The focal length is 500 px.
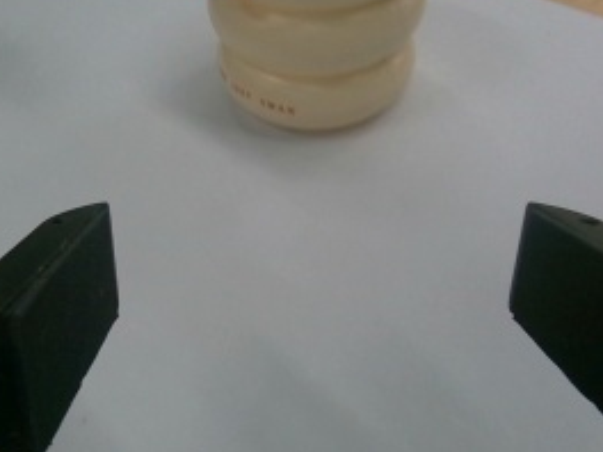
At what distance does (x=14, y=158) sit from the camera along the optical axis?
245 millimetres

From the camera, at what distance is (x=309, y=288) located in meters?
0.198

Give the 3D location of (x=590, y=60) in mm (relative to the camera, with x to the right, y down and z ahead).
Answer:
(158, -91, 279)

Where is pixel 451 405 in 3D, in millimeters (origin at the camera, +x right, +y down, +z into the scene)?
(50, 60, 172)

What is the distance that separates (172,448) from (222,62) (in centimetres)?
17.3

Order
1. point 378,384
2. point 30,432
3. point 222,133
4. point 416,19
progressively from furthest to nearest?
point 222,133 > point 416,19 > point 378,384 > point 30,432

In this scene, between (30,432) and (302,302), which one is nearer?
(30,432)

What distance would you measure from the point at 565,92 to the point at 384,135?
0.327 ft

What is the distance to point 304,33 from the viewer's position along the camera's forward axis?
0.199 meters

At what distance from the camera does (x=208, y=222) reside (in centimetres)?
21.8

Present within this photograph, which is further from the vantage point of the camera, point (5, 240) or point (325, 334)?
point (5, 240)

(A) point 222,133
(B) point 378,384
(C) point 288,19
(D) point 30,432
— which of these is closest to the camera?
(D) point 30,432

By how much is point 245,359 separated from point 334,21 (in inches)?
5.35

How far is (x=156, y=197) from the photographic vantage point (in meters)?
0.227

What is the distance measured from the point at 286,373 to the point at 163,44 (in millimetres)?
223

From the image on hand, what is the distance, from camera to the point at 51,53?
29.9 centimetres

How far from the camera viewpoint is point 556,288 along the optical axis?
90mm

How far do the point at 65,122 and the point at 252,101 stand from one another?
0.108m

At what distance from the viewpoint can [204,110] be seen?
10.35 inches

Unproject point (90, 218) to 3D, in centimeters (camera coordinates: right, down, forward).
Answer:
(-3.8, -0.1, 8.7)

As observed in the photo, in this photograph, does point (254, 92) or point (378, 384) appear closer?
point (378, 384)

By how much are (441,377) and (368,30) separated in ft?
0.451

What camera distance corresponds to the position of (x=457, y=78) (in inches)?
10.75
